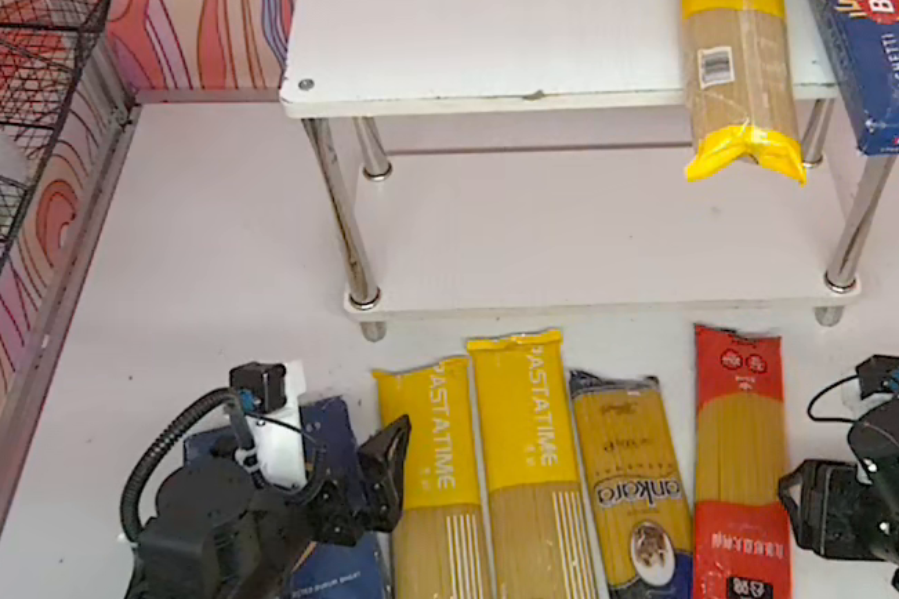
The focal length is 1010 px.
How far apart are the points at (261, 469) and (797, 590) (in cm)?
46.9
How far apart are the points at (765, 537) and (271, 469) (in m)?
0.42
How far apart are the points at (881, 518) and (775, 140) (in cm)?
27.4
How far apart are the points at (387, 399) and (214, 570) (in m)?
0.36
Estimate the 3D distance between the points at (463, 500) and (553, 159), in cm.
36.7
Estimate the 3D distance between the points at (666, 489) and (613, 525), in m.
0.06
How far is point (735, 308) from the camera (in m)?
0.98
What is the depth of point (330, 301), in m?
0.97
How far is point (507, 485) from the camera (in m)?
0.89
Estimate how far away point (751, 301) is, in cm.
97.6
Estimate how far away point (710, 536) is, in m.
0.86
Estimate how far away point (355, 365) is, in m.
1.00
